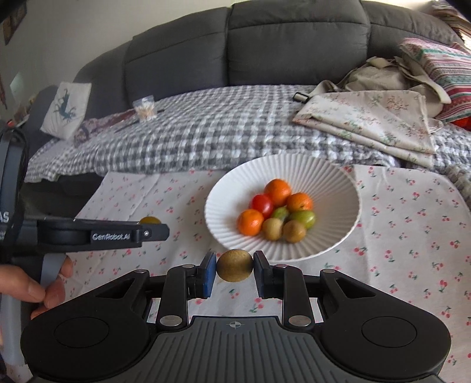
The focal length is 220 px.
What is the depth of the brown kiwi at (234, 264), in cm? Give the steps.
True size ≈ 2.0 cm
Endpoints: (234, 249), (234, 282)
Size in the image = 282 - 249 = 33 px
Depth = focal length · true size / size in the image = 220 · 2.0 / 33 = 13.3 cm
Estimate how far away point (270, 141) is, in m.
0.411
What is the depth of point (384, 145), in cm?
34.0
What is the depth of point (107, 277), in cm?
29.2
